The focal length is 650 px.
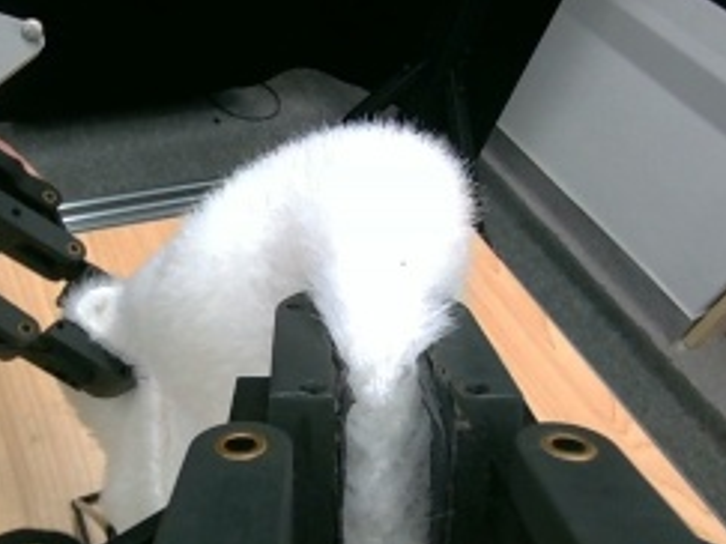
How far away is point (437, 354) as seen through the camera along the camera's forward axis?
88 millimetres

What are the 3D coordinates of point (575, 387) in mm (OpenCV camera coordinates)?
(161, 88, 505)

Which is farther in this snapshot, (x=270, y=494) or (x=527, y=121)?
(x=527, y=121)

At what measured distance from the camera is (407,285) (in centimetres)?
9.8

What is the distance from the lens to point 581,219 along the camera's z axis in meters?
1.652

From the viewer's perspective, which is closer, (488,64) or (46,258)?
(46,258)

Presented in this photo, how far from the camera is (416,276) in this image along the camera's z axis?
0.325 ft

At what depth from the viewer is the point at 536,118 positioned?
1701mm

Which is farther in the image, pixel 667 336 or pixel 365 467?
pixel 667 336

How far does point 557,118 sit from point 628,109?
0.197 meters

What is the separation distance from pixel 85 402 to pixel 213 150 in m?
1.458

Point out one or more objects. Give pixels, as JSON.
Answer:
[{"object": "fabric", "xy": [339, 225]}]

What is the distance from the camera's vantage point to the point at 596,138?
1567 mm

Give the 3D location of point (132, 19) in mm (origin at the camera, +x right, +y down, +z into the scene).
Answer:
(-511, -559, 1423)

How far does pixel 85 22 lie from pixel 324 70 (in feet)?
2.167

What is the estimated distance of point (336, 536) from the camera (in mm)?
81

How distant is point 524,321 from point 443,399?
0.477m

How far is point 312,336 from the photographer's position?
92mm
